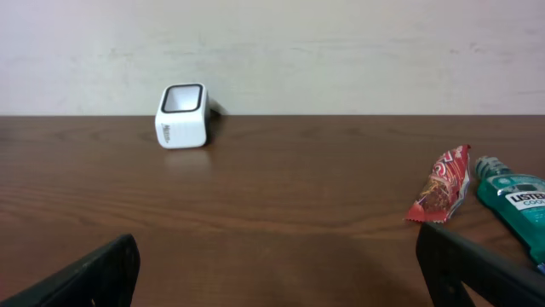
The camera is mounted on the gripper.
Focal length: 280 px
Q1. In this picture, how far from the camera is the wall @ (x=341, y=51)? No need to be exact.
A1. 54 cm

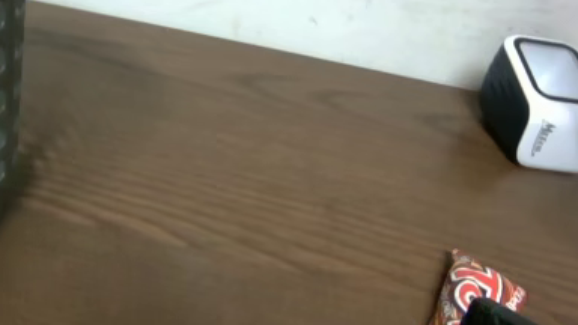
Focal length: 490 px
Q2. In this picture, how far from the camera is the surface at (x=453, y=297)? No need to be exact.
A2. 31 cm

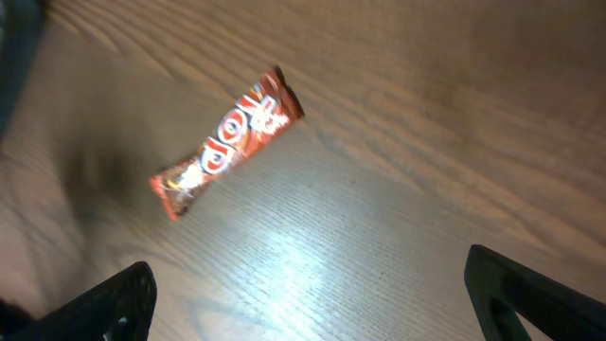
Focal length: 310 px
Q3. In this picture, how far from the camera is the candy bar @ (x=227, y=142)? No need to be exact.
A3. 28 cm

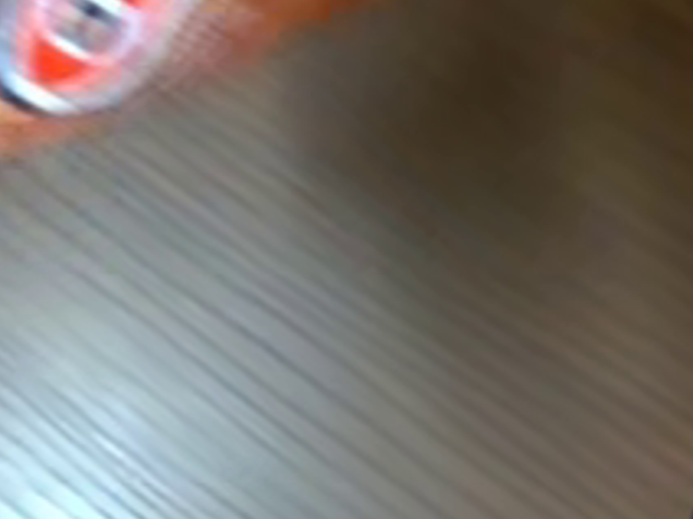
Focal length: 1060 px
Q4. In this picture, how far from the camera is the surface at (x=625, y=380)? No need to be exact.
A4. 19 cm

